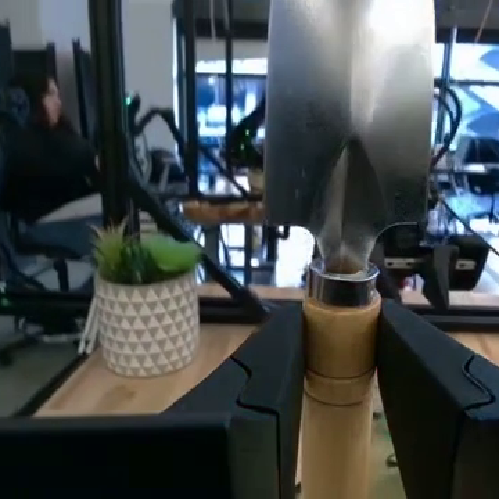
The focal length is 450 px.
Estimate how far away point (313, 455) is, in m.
0.10
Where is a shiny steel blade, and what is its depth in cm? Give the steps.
Location: (348, 153)
Edge pixels: (266, 132), (428, 138)
Size in the image = √((428 - 266)² + (138 - 132)²) = 162 px
Actual size ≈ 3.0 cm
Depth = focal length · actual size / size in the image = 450 · 3.0 / 162 = 8.3 cm
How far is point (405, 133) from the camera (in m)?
0.08
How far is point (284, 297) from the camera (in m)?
0.81
